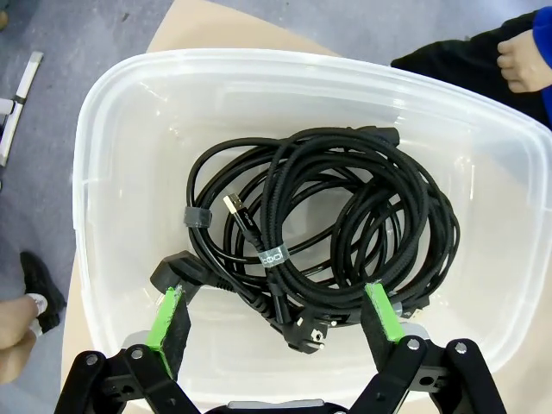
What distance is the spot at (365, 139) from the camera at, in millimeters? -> 210 mm.
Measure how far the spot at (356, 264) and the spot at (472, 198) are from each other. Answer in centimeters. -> 15.1 cm.
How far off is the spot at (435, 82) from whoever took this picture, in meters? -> 0.148 m.
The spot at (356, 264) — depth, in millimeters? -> 226 mm.
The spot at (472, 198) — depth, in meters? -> 0.269 m.
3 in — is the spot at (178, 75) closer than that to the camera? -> No.
